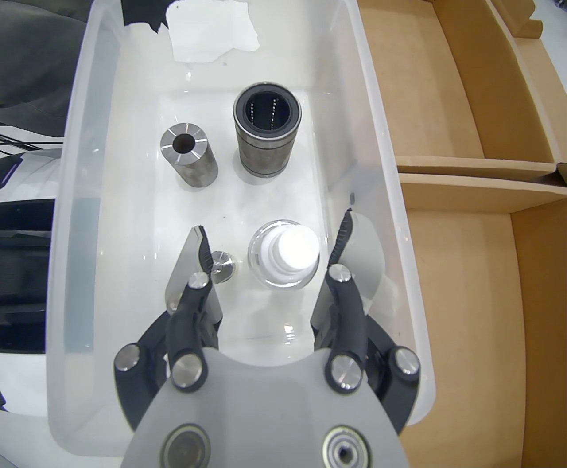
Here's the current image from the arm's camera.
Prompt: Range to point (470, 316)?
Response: 20.8cm

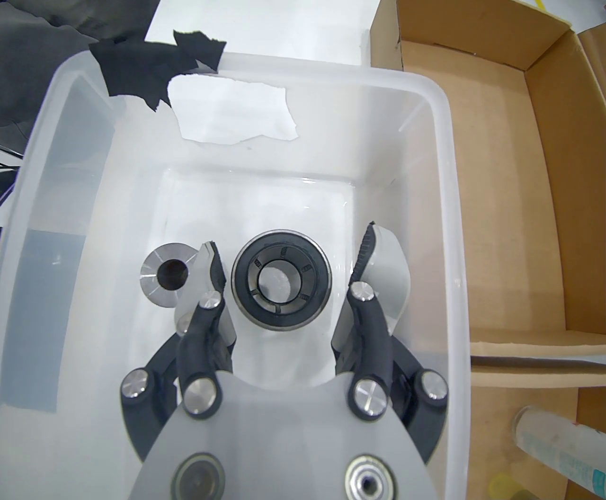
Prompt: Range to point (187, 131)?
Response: 15.3cm

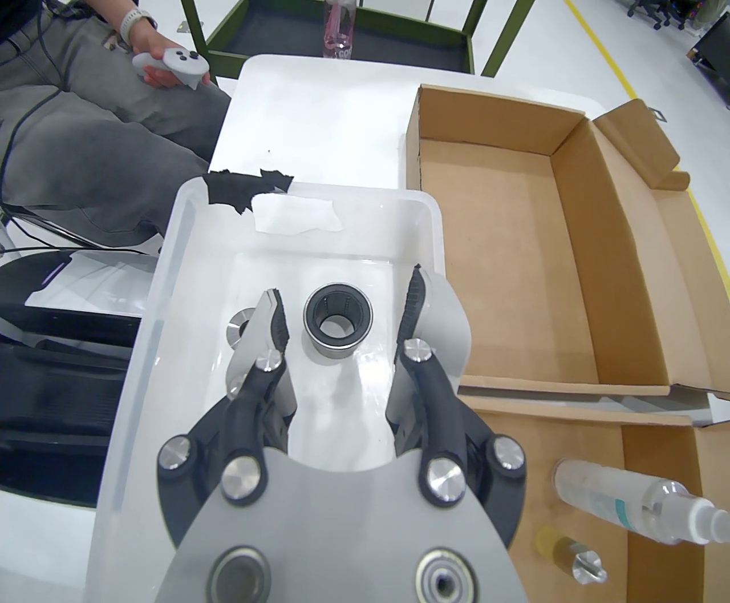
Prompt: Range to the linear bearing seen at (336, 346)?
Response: 19.5cm

